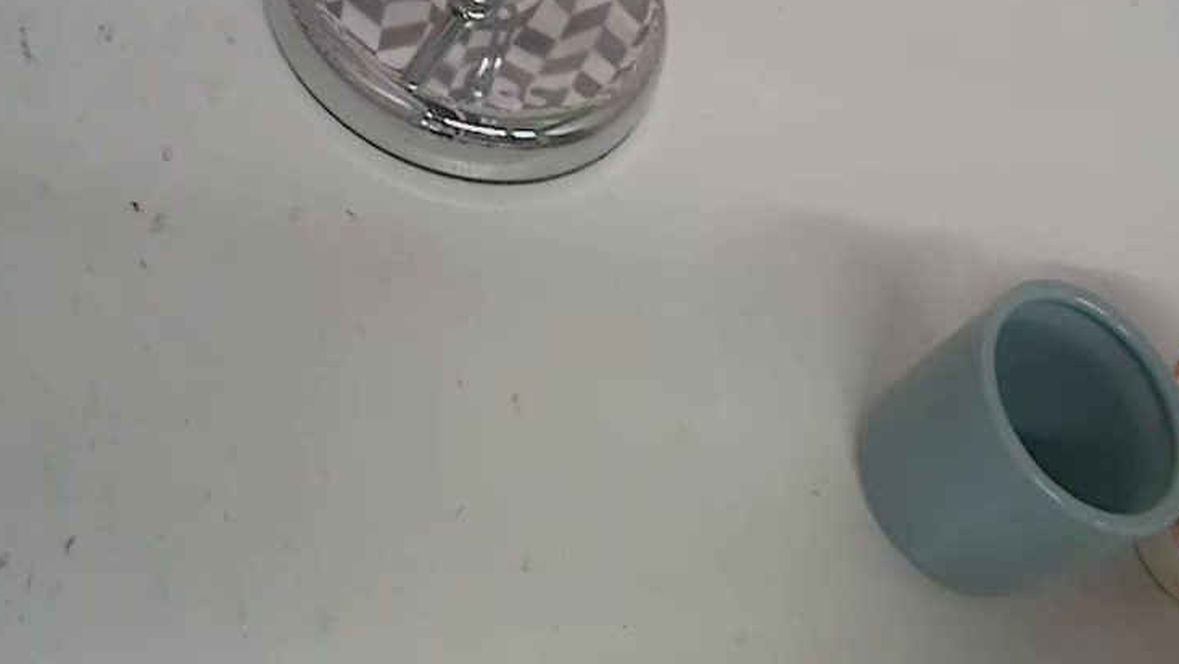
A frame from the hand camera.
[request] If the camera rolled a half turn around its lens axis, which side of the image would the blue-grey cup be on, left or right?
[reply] Left.
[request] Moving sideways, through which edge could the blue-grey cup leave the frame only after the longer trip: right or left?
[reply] Left.
